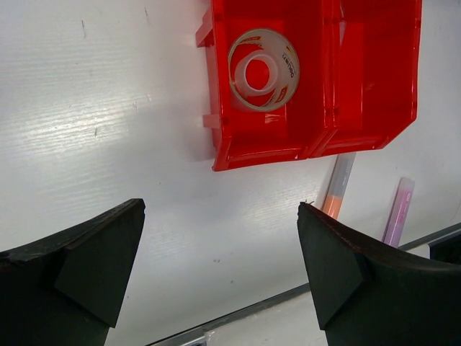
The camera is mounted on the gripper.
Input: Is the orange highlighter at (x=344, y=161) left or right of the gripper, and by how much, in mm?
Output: Around 165 millimetres right.
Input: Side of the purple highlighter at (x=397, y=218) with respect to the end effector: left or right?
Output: The answer is right.
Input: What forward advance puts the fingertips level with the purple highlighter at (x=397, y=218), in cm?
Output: Around 15 centimetres to go.
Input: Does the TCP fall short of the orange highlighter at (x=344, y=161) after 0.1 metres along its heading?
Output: Yes.
